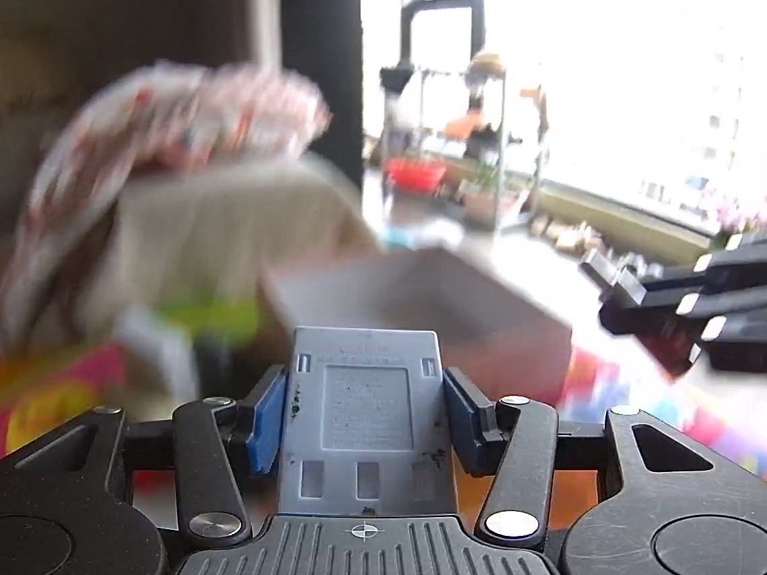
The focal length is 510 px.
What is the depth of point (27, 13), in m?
0.894
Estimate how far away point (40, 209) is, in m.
0.469
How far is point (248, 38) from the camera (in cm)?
78.2
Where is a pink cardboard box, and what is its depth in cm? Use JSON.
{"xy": [523, 342], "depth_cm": 33.4}
